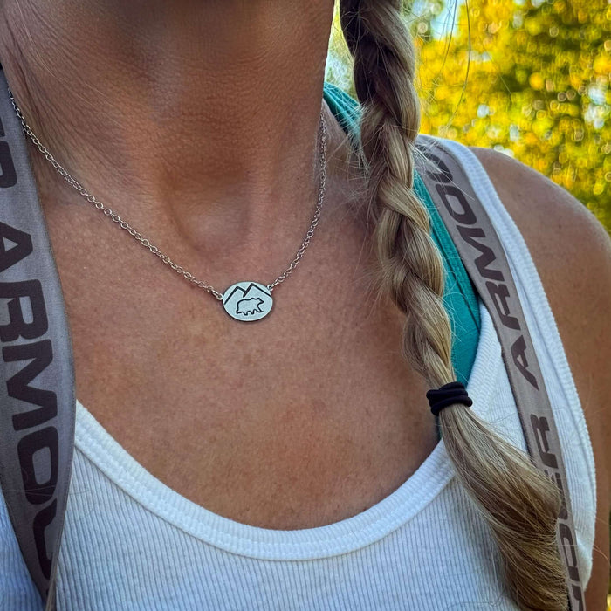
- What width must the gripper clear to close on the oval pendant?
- about 2 cm
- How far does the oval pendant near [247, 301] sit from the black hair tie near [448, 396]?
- about 8 cm
